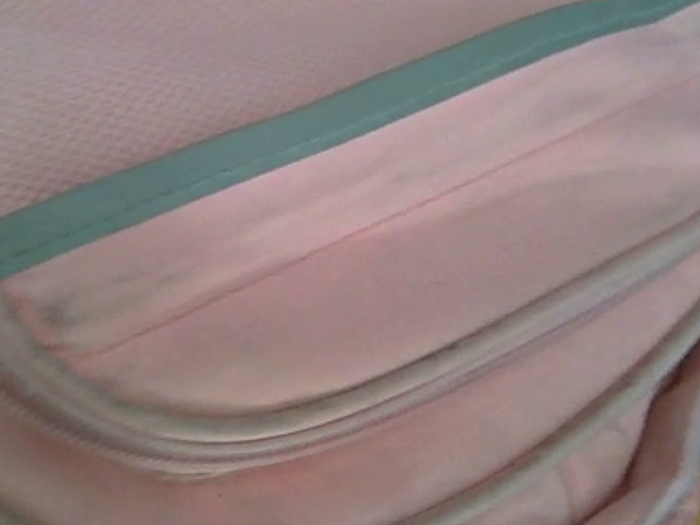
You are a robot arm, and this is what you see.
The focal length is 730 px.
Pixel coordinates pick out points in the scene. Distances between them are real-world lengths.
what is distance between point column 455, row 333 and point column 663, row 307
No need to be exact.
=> Approximately 3 inches
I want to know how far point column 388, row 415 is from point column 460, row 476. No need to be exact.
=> Approximately 1 inch
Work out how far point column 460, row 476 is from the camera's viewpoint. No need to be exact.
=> Approximately 7 inches
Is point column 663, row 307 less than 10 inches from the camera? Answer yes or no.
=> Yes
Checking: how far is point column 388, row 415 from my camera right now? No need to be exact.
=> Approximately 6 inches
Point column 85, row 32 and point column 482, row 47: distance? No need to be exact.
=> Approximately 3 inches
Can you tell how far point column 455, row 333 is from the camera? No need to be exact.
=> Approximately 6 inches
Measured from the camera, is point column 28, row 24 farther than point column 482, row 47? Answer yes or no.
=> No
